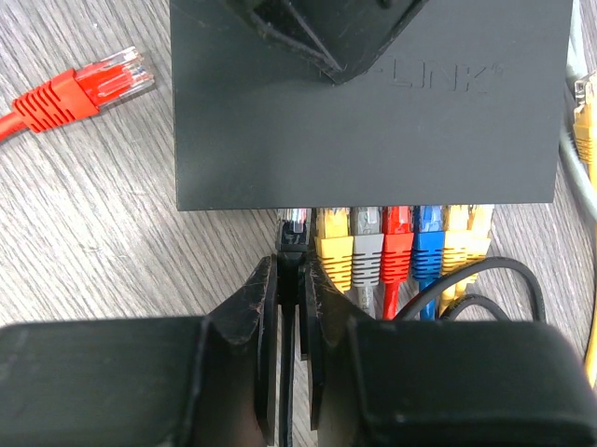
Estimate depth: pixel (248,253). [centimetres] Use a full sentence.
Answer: The distance from the camera to pixel (248,253) is 15.0 centimetres.
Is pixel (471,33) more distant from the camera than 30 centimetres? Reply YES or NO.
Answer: NO
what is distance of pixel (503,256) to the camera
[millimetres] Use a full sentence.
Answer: The distance from the camera to pixel (503,256) is 187 millimetres.
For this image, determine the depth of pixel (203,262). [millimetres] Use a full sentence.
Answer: Measured from the camera, pixel (203,262) is 145 millimetres away.
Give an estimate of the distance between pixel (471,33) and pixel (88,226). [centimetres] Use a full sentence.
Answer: distance from pixel (471,33) to pixel (88,226) is roughly 16.0 centimetres
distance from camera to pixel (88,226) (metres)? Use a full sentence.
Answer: The distance from the camera to pixel (88,226) is 0.132 metres.
